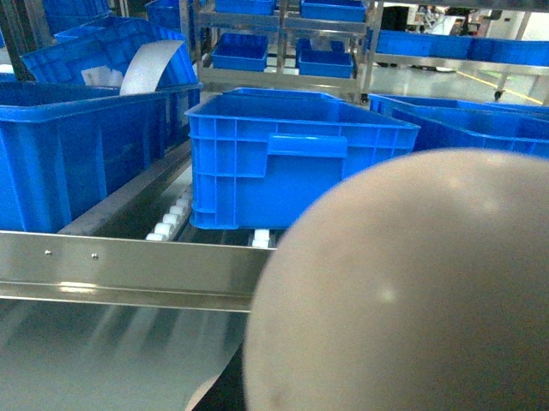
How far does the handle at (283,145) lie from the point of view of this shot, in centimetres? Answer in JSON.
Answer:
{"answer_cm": 44}
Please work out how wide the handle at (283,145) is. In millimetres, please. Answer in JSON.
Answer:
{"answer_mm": 27}
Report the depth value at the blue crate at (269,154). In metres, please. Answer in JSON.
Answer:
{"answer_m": 0.44}
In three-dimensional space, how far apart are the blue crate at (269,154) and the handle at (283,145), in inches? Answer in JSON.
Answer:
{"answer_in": 1}
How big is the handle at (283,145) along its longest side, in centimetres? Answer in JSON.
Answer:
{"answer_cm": 11}
